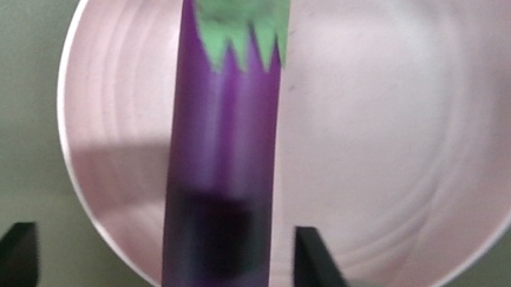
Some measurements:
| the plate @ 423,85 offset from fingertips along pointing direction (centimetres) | 3.7 |
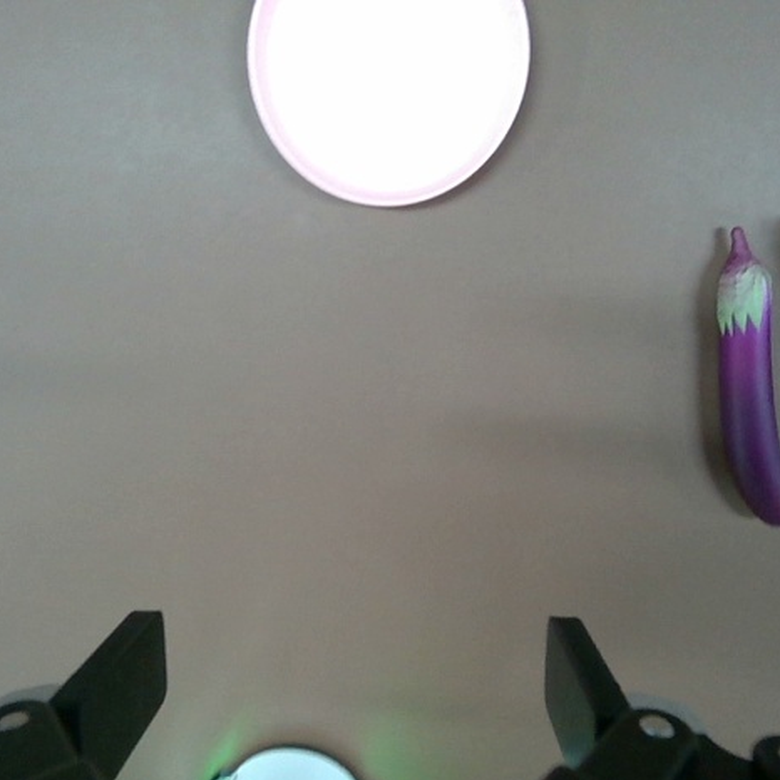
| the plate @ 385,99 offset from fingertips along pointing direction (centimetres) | 33.6 |
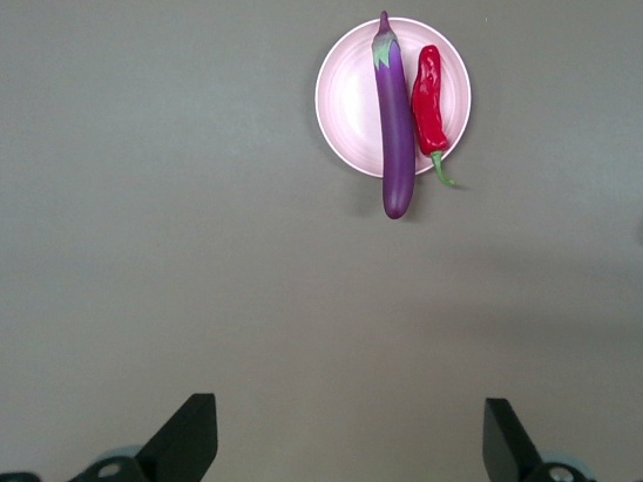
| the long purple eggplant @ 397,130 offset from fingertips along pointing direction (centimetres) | 40.6 |
